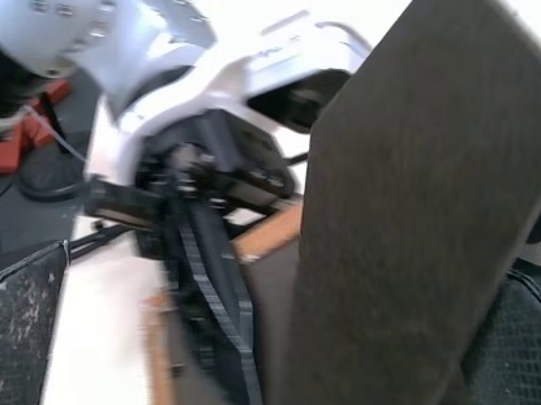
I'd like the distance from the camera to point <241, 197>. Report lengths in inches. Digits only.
7.2

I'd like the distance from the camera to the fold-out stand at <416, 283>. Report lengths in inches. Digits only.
3.5

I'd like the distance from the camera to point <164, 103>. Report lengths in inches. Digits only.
7.2

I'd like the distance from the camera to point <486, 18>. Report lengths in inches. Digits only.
2.9

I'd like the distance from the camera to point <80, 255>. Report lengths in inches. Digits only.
12.2

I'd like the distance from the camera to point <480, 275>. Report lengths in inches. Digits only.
3.2

